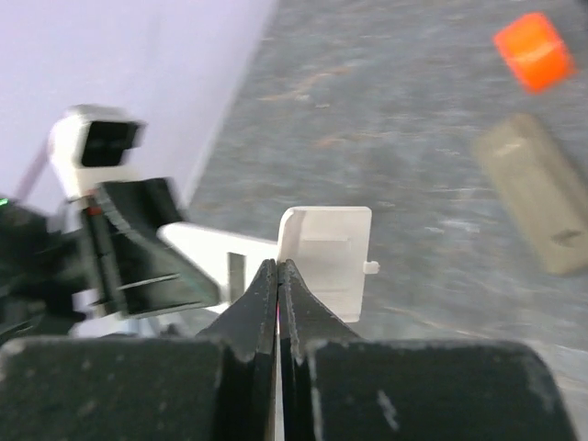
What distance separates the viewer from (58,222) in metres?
0.330

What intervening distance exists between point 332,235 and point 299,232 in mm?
12

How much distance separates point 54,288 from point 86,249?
8.1 cm

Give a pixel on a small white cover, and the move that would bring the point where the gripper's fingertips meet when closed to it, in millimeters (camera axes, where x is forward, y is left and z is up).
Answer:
(332,254), offset (1, -20, 5)

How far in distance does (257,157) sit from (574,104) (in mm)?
386

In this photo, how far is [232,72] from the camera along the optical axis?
28.15 inches

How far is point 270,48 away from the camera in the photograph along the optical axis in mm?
644

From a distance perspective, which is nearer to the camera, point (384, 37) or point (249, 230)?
point (384, 37)

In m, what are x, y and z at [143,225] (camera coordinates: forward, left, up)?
(0.279, 0.107, -0.004)

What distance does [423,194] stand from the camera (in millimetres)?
384

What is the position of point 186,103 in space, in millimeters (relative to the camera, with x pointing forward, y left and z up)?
(725, 197, 216)

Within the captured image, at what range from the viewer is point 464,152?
366 millimetres

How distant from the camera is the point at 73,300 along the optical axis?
0.354m

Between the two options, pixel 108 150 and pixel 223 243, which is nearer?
pixel 223 243

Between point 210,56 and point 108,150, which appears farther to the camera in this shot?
point 210,56

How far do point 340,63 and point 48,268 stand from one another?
40.7 cm

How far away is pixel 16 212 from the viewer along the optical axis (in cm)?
30.0

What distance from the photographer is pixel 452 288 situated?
0.340 metres
